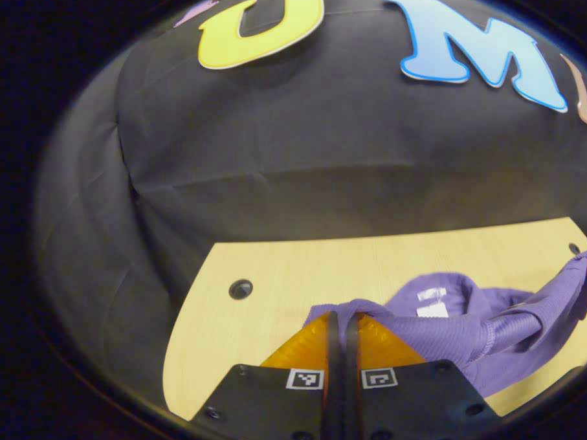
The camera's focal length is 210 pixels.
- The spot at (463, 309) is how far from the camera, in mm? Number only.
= 224
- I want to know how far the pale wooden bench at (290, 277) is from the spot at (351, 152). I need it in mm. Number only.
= 316
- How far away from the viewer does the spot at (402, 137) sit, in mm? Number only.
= 300
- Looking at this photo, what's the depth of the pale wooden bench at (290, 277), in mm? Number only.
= 435
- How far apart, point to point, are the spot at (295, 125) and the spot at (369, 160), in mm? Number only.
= 161
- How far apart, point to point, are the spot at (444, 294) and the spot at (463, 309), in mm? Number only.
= 49
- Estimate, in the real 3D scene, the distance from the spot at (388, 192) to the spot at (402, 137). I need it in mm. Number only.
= 131
